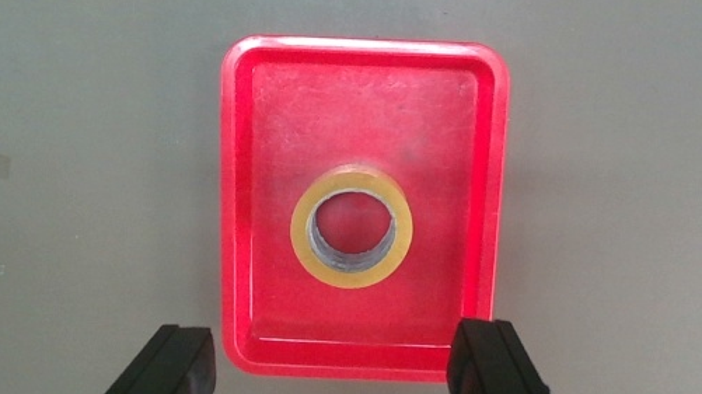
Query: If someone subtracted the length of the tape located at 336,268 from the length of the red tray located at 387,124 and got a positive number, did they make an error?
Result: No
Query: Which should you avoid if you want the larger object, the tape located at 336,268 or the red tray located at 387,124?
Result: The tape
